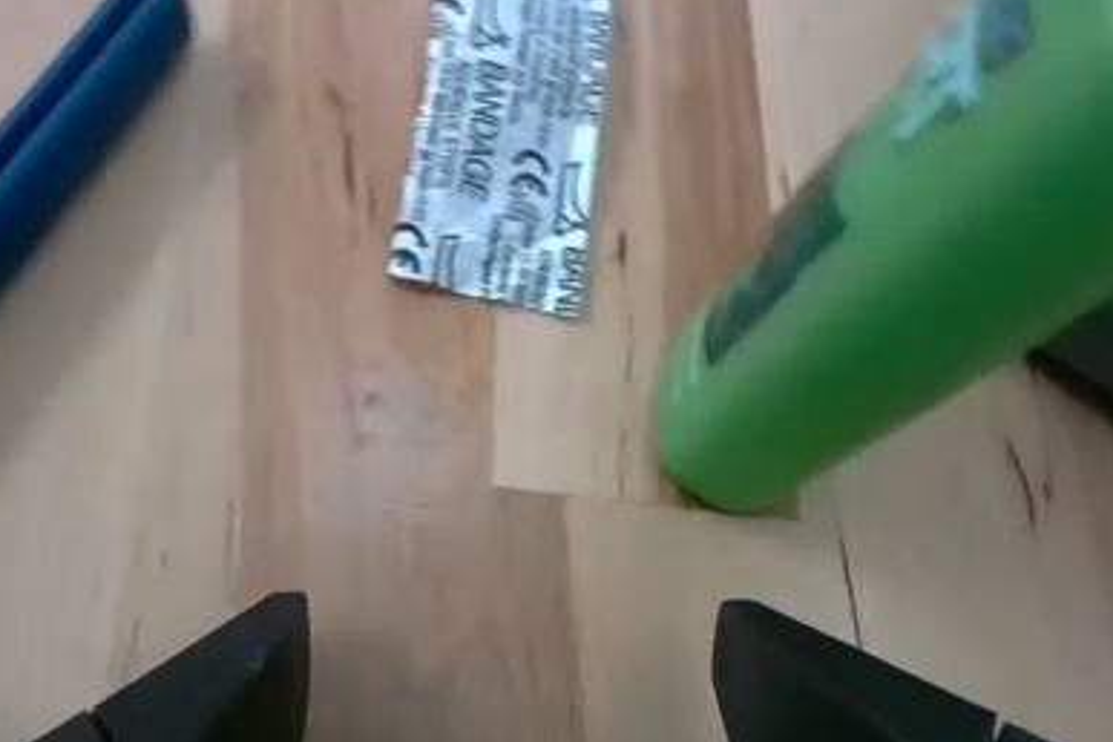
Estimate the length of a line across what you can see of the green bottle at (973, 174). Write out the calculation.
Actual size ~ 2.5 cm
Edges: (906, 74), (1072, 319)
Size in pixels = sqrt((1072 - 906)**2 + (319 - 74)**2) = 296 px
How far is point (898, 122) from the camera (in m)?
0.079
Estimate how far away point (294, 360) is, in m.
0.126
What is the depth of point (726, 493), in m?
0.124
